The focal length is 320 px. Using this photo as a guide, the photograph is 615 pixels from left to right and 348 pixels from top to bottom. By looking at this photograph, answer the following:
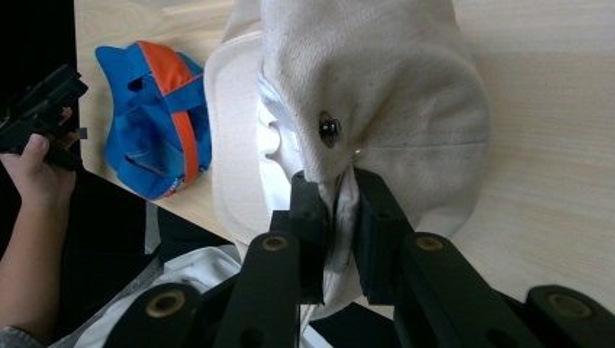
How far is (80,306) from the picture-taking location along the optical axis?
54.2 centimetres

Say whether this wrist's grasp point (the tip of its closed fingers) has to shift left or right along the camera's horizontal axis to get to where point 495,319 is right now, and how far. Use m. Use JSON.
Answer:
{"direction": "right", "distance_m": 0.020}

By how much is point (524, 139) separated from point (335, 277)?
0.484 feet

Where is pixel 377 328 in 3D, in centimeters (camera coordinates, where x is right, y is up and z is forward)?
(7.5, -16.5, 33.4)

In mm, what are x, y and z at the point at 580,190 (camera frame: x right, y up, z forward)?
(142, -9, 163)

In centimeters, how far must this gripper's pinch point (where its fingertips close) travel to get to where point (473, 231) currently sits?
13.0

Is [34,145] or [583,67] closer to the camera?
[583,67]

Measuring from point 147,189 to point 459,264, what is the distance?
396 mm

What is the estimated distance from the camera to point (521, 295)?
18.4 cm

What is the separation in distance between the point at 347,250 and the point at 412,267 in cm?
2.8

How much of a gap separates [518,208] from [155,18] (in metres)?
0.422

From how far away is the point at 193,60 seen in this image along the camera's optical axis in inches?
13.66

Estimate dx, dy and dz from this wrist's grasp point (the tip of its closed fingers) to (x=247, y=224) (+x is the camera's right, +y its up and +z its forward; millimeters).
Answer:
(-67, -43, 195)

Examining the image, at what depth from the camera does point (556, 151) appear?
0.547 feet

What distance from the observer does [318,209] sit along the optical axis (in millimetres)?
80

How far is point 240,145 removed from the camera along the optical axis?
0.300 metres

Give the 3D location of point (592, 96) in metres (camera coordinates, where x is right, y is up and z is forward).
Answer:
(0.142, 0.038, 0.156)

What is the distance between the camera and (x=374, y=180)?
96 millimetres

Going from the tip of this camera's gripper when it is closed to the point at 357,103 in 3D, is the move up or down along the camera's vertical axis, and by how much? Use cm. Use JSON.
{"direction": "up", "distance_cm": 2.7}

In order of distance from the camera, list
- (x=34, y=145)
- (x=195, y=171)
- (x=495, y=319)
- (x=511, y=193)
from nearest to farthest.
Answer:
1. (x=495, y=319)
2. (x=511, y=193)
3. (x=195, y=171)
4. (x=34, y=145)

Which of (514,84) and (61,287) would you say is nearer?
(514,84)

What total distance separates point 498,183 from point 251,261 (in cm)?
17.3

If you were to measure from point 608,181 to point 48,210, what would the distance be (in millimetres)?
604

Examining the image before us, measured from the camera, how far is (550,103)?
0.544 ft

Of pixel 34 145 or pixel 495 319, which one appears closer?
pixel 495 319

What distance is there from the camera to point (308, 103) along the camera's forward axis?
80 millimetres

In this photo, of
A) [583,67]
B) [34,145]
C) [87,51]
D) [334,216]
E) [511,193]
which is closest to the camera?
[334,216]
